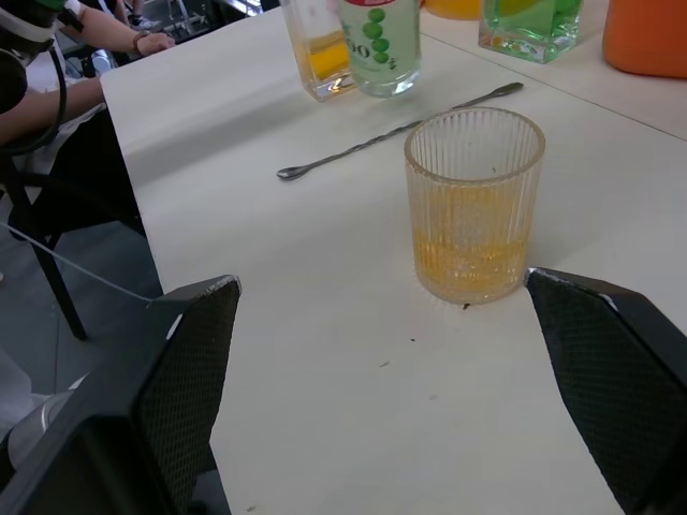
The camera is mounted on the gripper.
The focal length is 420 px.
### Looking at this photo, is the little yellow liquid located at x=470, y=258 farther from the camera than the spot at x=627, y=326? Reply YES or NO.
YES

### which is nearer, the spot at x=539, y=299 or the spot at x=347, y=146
That's the spot at x=539, y=299.

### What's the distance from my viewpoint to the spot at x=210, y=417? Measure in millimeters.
Roughly 82 millimetres from the viewpoint.

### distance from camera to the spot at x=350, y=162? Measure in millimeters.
The spot at x=350, y=162 sits about 367 millimetres away.

